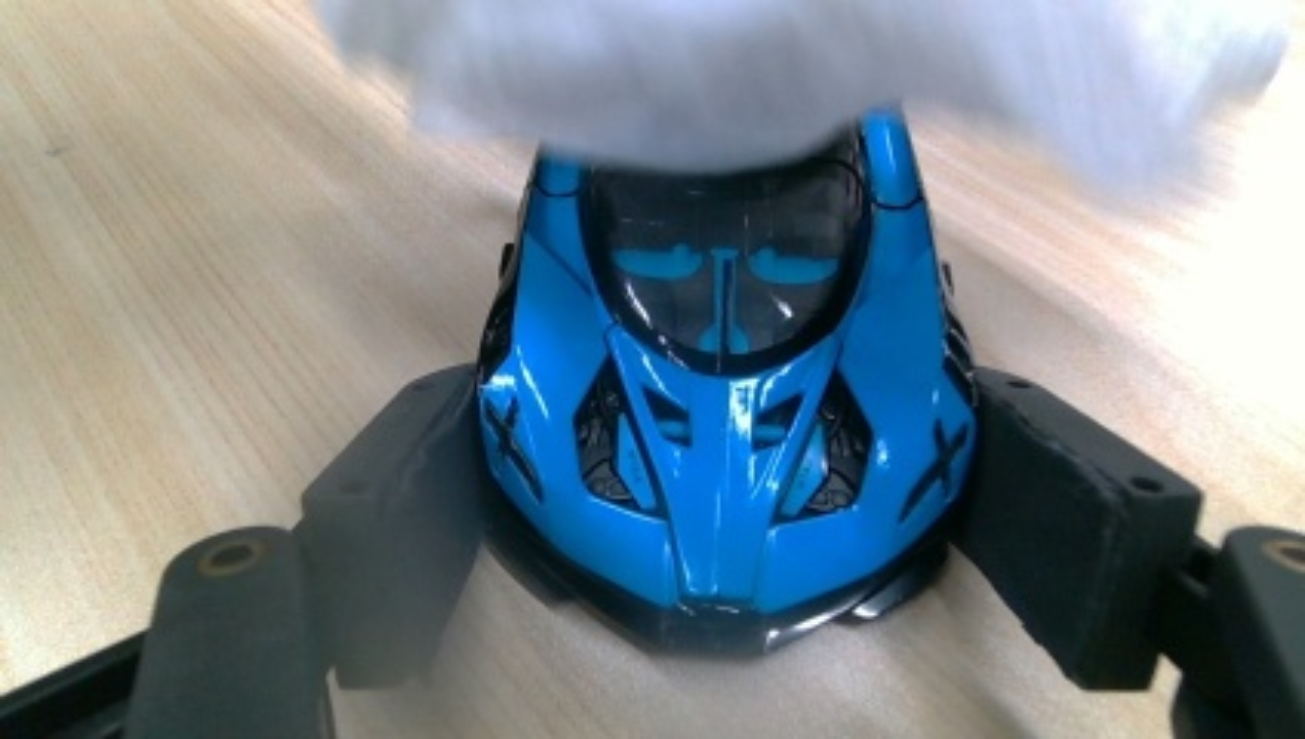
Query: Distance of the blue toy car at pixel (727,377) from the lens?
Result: It's 7.8 cm away.
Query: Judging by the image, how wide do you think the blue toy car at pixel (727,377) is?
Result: Just about 5.8 cm.
